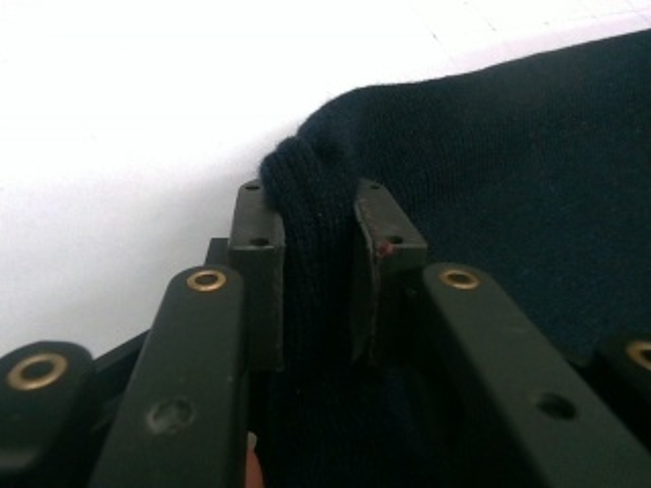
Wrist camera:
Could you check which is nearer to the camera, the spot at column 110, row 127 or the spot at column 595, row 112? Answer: the spot at column 110, row 127
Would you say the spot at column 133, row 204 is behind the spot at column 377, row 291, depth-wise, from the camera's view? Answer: yes
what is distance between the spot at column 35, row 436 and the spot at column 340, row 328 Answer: 6.3 centimeters
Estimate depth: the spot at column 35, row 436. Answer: 4.7 centimeters
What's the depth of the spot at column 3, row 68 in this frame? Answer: 11.1 centimeters
